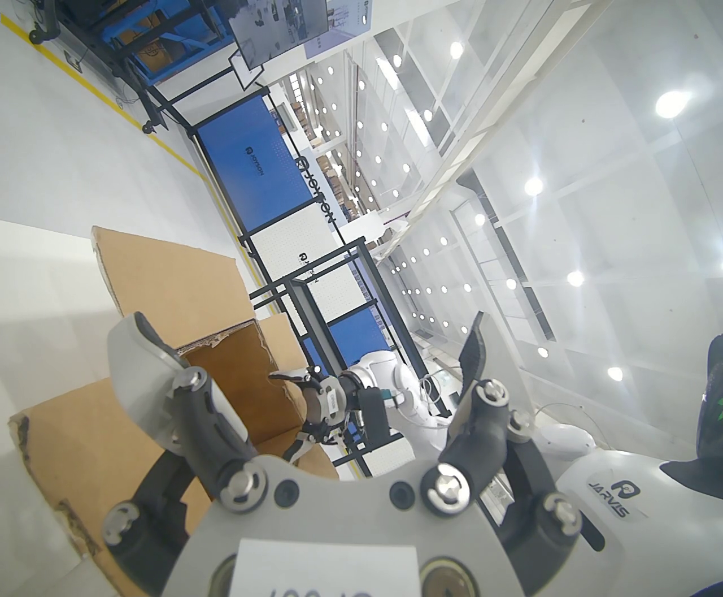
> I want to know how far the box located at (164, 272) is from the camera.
Approx. 28 cm
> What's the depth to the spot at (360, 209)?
Approx. 647 cm
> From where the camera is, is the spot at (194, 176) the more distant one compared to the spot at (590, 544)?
Yes
